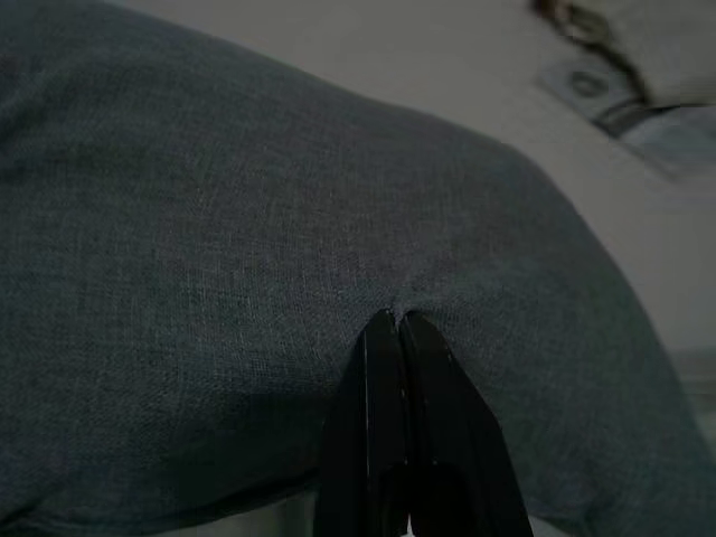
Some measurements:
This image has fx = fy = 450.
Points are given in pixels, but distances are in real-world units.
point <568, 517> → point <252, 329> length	10.4 cm.
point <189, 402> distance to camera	10.1 cm.
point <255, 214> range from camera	12.4 cm.
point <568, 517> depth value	12.8 cm.
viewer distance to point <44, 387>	10.2 cm.
